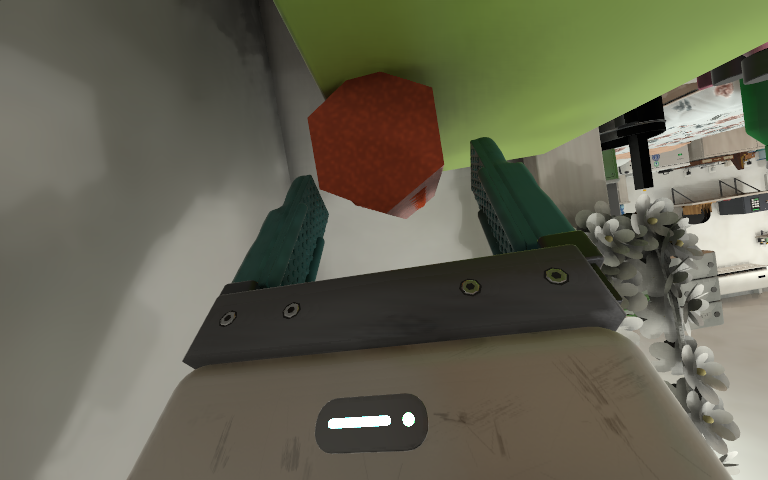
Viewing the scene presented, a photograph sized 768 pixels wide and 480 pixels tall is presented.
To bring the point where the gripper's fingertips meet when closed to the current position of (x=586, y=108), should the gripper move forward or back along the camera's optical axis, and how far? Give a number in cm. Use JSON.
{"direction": "forward", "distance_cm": 2.6}

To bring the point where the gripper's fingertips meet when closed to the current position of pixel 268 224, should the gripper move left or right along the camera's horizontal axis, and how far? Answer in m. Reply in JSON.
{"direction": "left", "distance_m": 0.054}

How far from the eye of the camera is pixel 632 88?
0.155 m

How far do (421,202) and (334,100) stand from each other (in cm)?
7.8

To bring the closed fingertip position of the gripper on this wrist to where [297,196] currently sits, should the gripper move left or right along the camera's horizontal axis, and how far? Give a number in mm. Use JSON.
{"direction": "left", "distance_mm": 46}

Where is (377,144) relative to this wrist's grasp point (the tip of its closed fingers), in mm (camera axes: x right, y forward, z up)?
(-7, -50, 2)

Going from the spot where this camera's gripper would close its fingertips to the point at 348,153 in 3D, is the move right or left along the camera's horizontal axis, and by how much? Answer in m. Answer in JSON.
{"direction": "left", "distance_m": 0.018}

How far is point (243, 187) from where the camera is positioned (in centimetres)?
26.5

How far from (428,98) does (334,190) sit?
0.153 feet

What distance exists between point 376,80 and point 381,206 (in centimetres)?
4.5

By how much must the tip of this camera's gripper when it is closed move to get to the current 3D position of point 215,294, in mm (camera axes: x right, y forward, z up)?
(-126, 47, -72)

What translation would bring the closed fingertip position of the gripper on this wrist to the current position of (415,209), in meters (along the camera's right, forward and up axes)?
(0.017, 0.037, -0.012)

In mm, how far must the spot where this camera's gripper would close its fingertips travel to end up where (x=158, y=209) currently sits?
136

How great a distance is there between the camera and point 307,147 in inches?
16.36

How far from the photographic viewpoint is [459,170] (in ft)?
1.371

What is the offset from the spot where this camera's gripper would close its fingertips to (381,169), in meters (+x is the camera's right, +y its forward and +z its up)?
(-0.005, -0.050, -0.007)

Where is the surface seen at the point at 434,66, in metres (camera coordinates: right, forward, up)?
(0.019, 0.101, 0.064)

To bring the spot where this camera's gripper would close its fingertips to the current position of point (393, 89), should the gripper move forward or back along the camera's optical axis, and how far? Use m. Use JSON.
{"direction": "back", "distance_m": 0.052}

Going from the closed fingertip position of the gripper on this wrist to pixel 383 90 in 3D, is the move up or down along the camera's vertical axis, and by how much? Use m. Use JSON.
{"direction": "up", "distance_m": 0.021}

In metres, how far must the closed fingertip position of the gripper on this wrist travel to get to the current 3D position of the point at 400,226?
0.271
